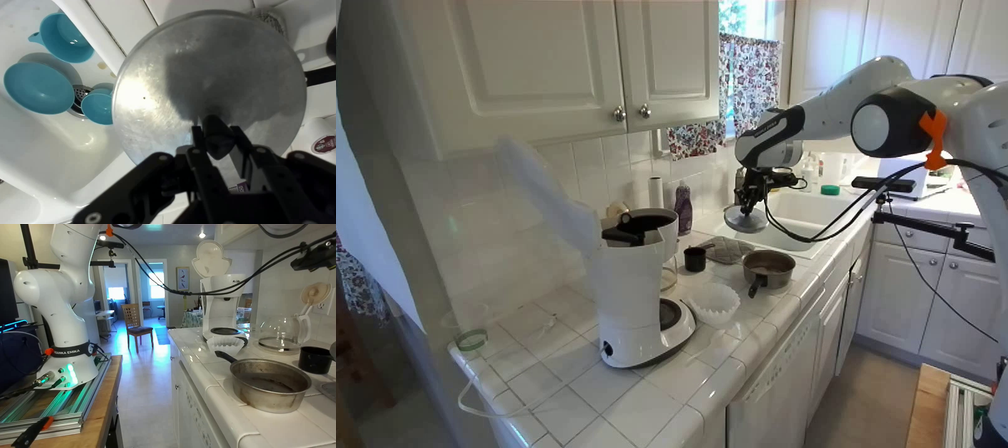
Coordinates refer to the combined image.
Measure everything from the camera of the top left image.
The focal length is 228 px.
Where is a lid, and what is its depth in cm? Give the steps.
Location: (208, 84)
Edge pixels: (113, 91), (305, 78)
Apparent size = √((305 - 113)² + (91 - 78)²) = 192 px
Physical size ≈ 13.8 cm
Depth = focal length · physical size / apparent size = 228 · 13.8 / 192 = 16.4 cm
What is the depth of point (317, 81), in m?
0.265
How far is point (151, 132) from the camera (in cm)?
18.0
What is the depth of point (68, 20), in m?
0.419
